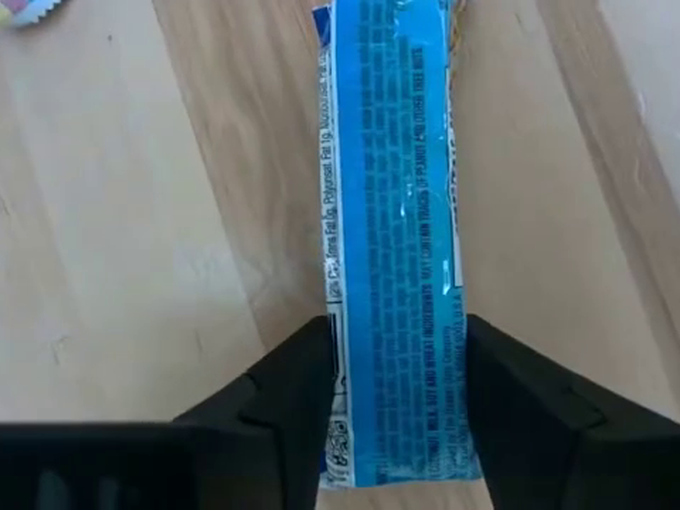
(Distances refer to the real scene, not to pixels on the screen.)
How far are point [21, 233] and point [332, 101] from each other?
approx 8.6 centimeters
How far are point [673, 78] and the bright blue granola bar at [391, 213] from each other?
approx 7.6 centimeters
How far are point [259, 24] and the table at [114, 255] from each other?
approx 6.7 centimeters
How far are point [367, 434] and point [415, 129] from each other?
approx 6.1 centimeters
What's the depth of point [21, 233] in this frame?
Maybe 11.8 centimeters.
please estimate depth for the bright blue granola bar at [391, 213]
About 9.2 centimeters from the camera.
